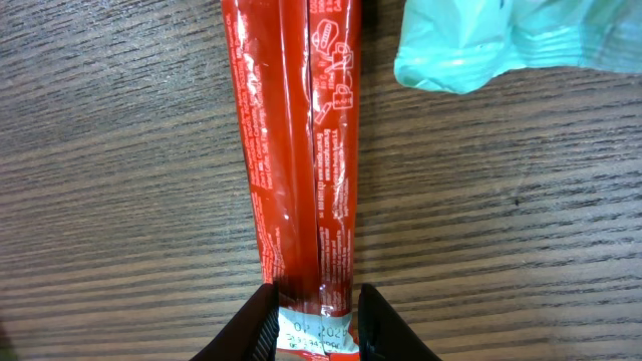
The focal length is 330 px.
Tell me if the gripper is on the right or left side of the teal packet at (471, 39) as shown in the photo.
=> Left.
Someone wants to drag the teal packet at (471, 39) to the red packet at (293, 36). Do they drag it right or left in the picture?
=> Left.
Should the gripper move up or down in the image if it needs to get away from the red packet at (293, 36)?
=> Down.
